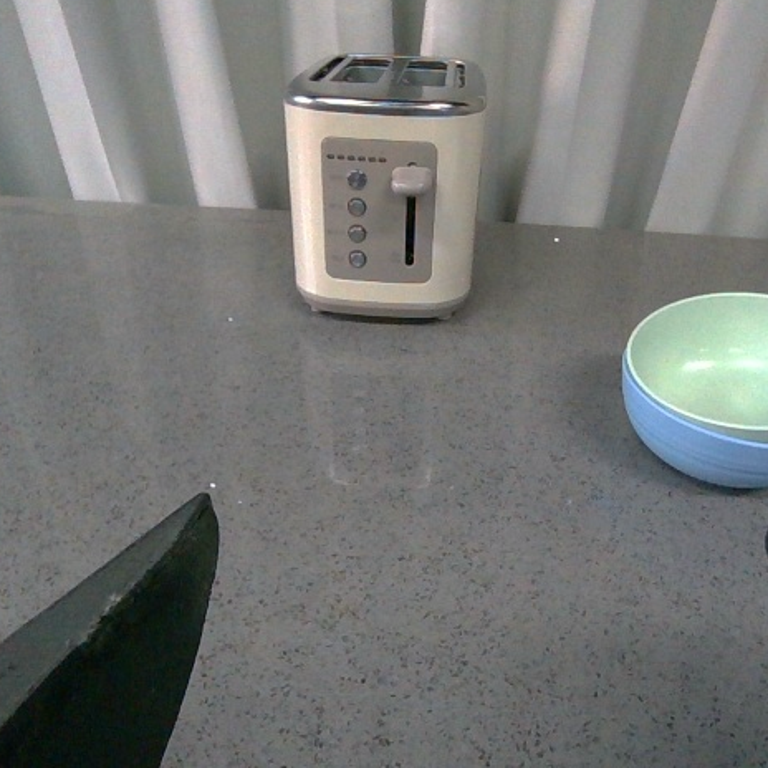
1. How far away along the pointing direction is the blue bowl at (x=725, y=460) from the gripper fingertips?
Approx. 21.7 centimetres.
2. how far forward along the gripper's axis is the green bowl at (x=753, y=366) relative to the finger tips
31.7 centimetres along the approach axis.
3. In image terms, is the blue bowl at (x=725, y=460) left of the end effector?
No.
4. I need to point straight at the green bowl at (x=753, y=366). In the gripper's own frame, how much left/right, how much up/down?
You'd move 21.7 centimetres to the right and 14.7 centimetres down.
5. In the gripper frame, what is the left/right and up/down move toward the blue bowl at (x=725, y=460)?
To line the gripper up with the blue bowl at (x=725, y=460) in its own frame, it should move 15.9 centimetres to the right and 15.2 centimetres down.
